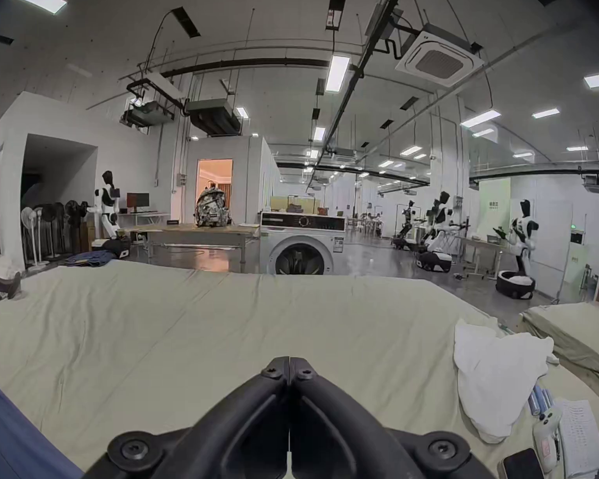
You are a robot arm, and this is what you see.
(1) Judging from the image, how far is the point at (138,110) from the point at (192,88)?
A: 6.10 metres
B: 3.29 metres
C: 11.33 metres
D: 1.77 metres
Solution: D
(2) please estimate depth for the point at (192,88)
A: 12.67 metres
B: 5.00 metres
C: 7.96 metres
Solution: B
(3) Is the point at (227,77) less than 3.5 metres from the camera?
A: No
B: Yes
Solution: A
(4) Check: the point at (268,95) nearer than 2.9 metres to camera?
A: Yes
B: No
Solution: B
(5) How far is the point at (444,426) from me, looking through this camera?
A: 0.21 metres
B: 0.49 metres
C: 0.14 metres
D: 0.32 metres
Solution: A
